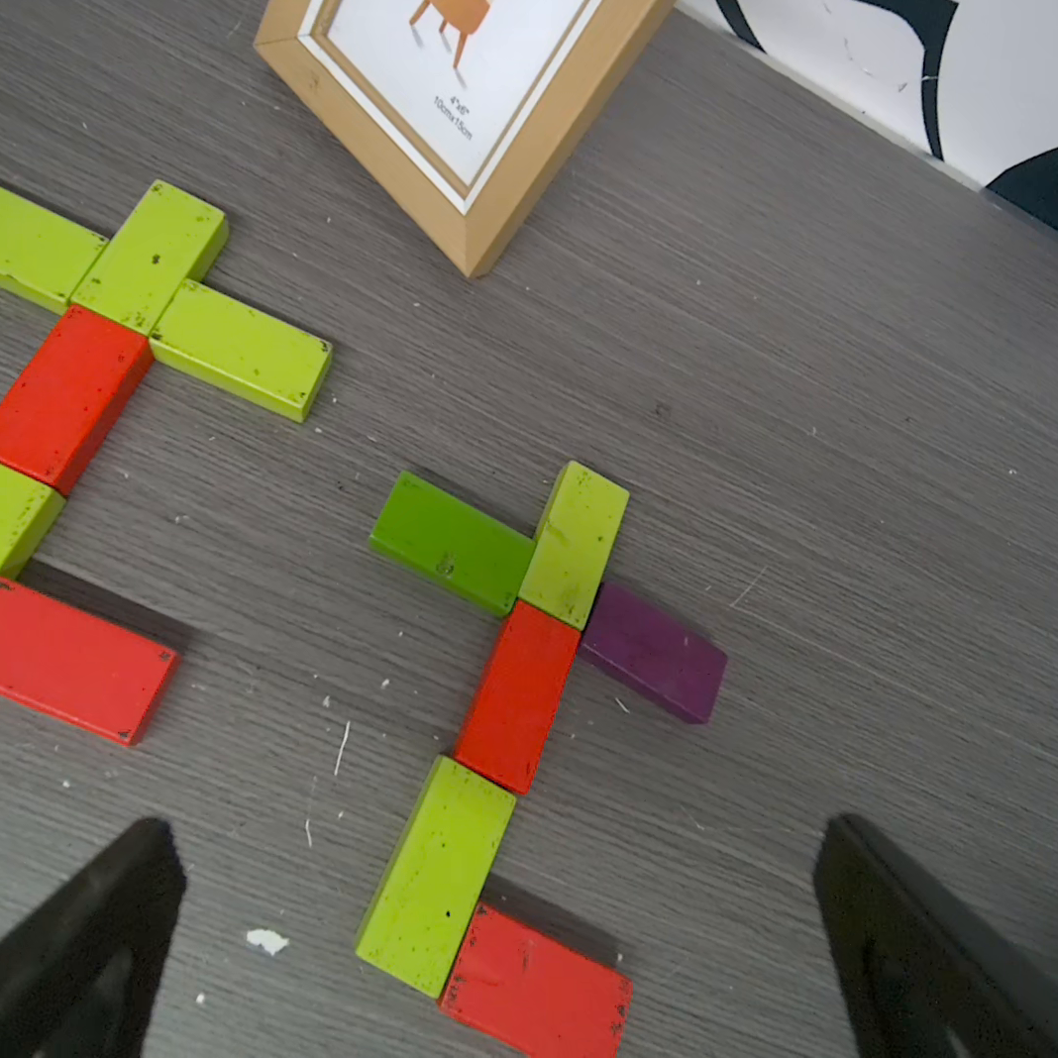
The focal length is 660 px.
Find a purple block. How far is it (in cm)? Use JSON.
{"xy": [635, 643], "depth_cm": 26.0}
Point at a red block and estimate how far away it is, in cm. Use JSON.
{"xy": [34, 651], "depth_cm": 20.7}
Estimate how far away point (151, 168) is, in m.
0.29
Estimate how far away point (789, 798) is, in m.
0.27
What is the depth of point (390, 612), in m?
0.25
